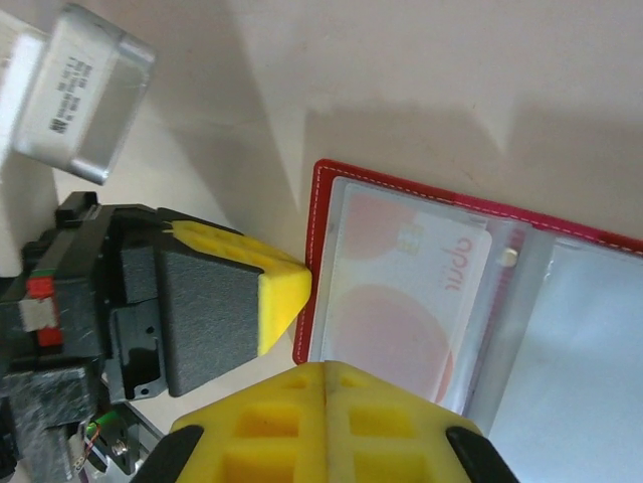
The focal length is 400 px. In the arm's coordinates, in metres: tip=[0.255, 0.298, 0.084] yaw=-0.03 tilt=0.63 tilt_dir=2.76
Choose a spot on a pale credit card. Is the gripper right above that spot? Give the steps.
Pale credit card: at (402, 292)
Spot straight below the gripper: (420, 300)
Gap right in the picture ≈ -0.007 m
Gap up in the picture ≈ 0.001 m
Picture right, in the arm's axes = (cos(yaw), sin(yaw)) = (cos(-0.03), sin(-0.03)) = (1.000, -0.030)
Picture up, in the arm's axes = (-sin(yaw), cos(yaw)) = (0.030, 1.000)
Move = gap right * picture right + gap up * picture up = -0.007 * (1.000, -0.030) + 0.001 * (0.030, 1.000) = (-0.007, 0.001) m
New position = tip + move = (0.255, 0.298) + (-0.007, 0.001) = (0.248, 0.299) m
Length of the move = sqrt((-0.007)^2 + 0.001^2) = 0.007 m
Lined up (within 0.02 m)? 0.007 < 0.02, so yes
